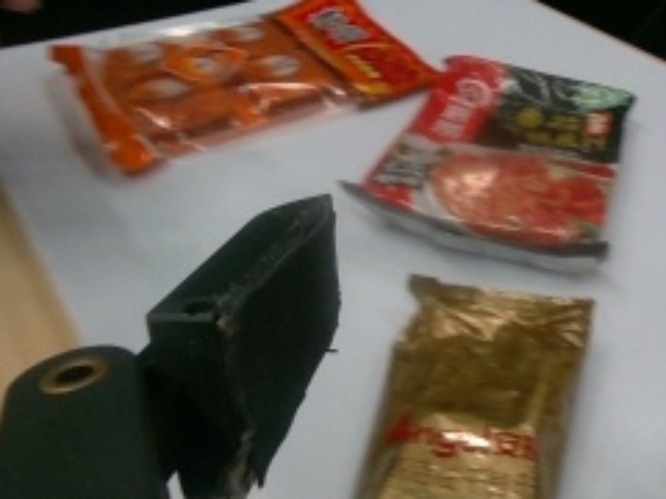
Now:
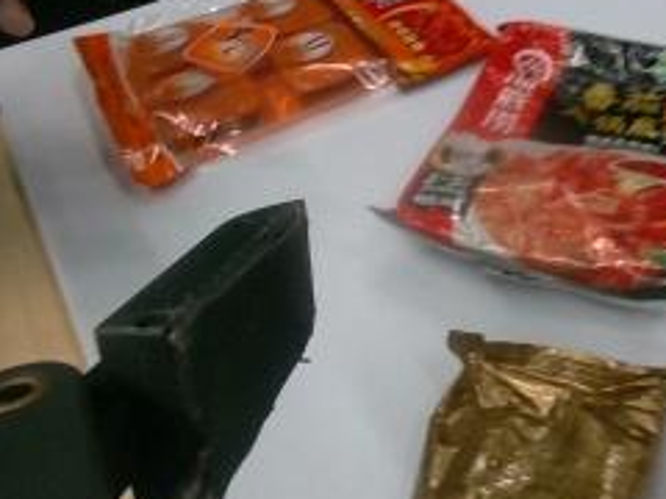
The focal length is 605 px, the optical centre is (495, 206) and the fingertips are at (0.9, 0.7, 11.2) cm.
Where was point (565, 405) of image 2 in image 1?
[507, 329]
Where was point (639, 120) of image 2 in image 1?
[562, 135]
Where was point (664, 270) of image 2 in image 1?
[584, 233]
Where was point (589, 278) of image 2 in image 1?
[524, 239]
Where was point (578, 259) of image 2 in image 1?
[515, 225]
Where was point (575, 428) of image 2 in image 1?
[515, 344]
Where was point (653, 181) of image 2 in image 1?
[575, 173]
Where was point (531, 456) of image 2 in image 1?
[479, 365]
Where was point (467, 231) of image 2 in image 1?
[423, 203]
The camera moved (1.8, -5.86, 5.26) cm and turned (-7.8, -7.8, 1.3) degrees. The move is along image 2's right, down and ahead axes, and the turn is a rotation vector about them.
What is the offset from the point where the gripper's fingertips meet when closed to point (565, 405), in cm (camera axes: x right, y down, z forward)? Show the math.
Same point in image 1: (507, 329)
Lens distortion: small
Corrected for the turn = (507, 329) rotated by (7.8, 7.8, -1.3) degrees = (591, 245)
Parallax in y = 245 - 405 = -160 px
Pixels from centre = 245 - 206 = 39 px
Depth = (focal length · move down - pixels from centre · move ahead) / parallax = (605 · (-5.86) - 39 · 5.26) / (-160) = (-3545.3 - 205.14) / (-160) = -3750.44 / (-160) = 23.4 cm
Right of the camera = (x - centre x) · depth / focal length = (565 - 495) · 23.4 / 605 = 2.7 cm
Down from the camera = (y - centre y) · depth / focal length = (405 - 206) · 23.4 / 605 = 7.7 cm
Offset = (right, down, depth) - fingertips = (2.7, 7.7, 23.4) - (0.9, 0.7, 11.2) = (1.8, 7.0, 12.2) cm
Would the fingertips close on that exact spot? no
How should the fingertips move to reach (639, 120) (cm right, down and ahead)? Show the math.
Same point in image 1: (562, 135)
Lens distortion: small
Corrected for the turn = (562, 135) rotated by (7.8, 7.8, -1.3) degrees = (648, 44)
Parallax in y = 44 - 120 = -76 px
Pixels from centre = 44 - 206 = -162 px
Depth = (focal length · move down - pixels from centre · move ahead) / parallax = (605 · (-5.86) - (-162) · 5.26) / (-76) = (-3545.3 - (-852.12)) / (-76) = -2693.18 / (-76) = 35.4 cm
Right of the camera = (x - centre x) · depth / focal length = (639 - 495) · 35.4 / 605 = 8.4 cm
Down from the camera = (y - centre y) · depth / focal length = (120 - 206) · 35.4 / 605 = -5.0 cm
Offset = (right, down, depth) - fingertips = (8.4, -5.0, 35.4) - (0.9, 0.7, 11.2) = (7.5, -5.7, 24.2) cm
Would the fingertips close on that exact spot? no
